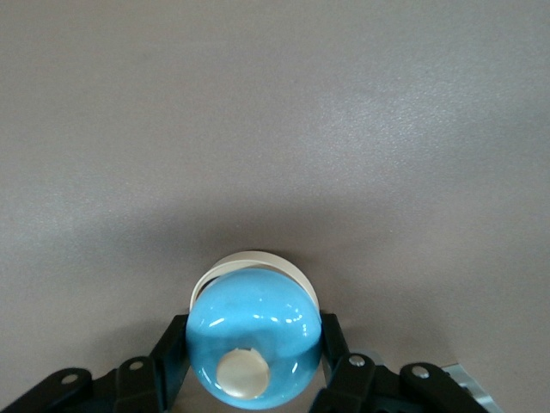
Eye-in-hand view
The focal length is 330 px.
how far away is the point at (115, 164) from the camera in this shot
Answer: 16.4 cm
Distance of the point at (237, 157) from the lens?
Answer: 15.8 cm
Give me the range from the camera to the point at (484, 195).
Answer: 14.9 cm
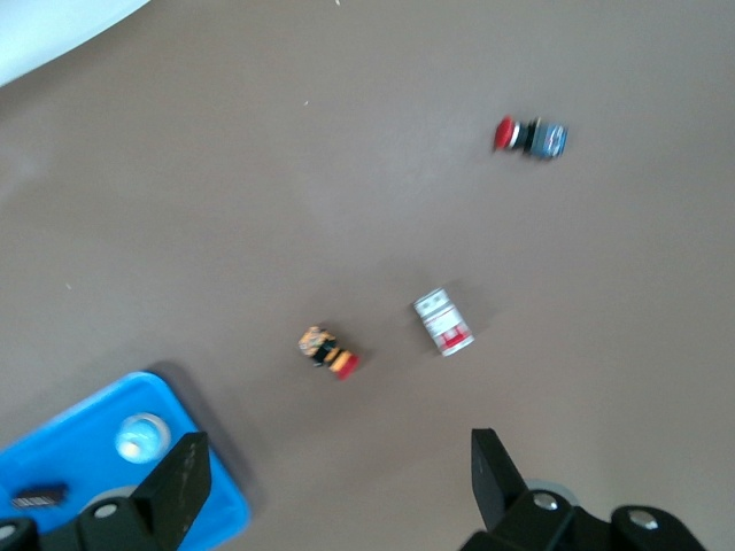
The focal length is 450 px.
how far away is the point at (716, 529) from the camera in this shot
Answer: 62.3 cm
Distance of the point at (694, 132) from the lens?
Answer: 55.6 cm
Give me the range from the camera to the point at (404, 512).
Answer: 62.9 cm
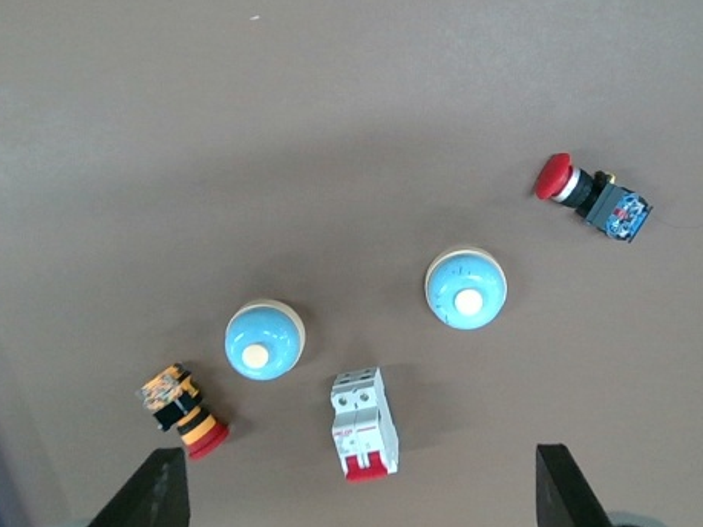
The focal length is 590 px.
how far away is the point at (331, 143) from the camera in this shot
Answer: 45.7 cm
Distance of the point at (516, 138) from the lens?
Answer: 43.9 cm
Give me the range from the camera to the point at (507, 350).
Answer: 48.5 cm
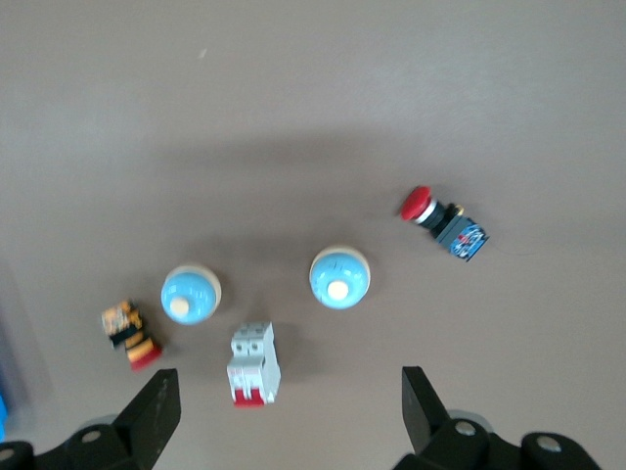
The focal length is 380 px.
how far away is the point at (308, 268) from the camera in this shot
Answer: 41.3 cm
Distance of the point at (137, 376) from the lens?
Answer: 48.1 cm
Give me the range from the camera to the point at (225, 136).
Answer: 38.3 cm
